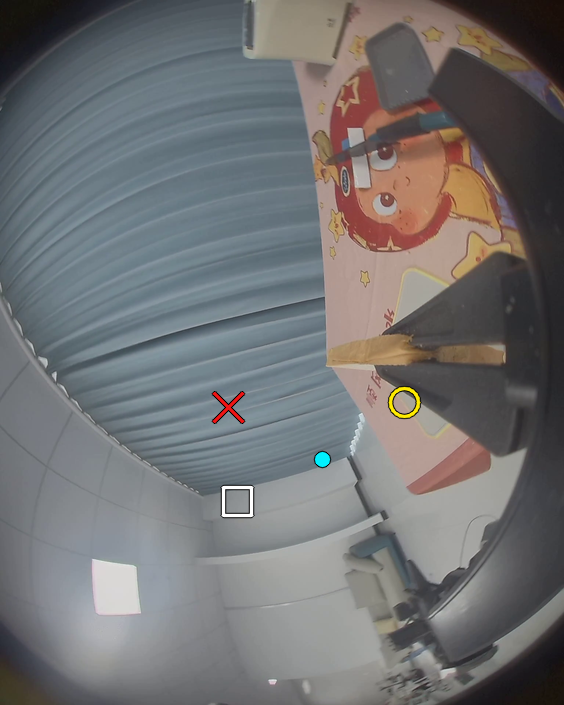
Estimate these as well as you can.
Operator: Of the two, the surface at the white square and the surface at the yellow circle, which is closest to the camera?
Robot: The surface at the yellow circle.
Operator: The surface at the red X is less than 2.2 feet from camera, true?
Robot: No.
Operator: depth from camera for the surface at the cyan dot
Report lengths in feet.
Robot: Around 9.5 feet.
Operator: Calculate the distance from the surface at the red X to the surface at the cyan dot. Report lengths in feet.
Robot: Around 7.1 feet.
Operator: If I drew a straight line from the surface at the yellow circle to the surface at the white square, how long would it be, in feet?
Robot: Around 12.0 feet.
